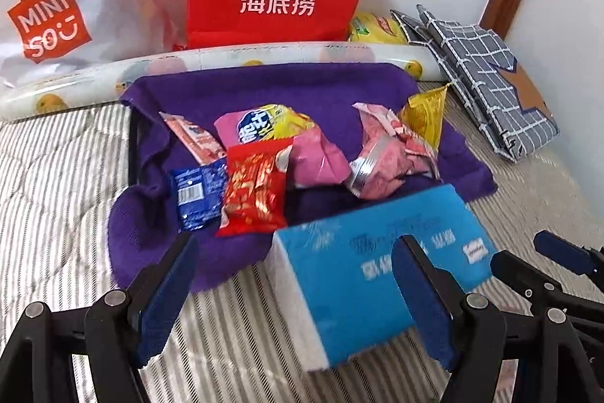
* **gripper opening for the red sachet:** 4.0 cm
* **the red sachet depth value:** 19.3 cm
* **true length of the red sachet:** 6.5 cm
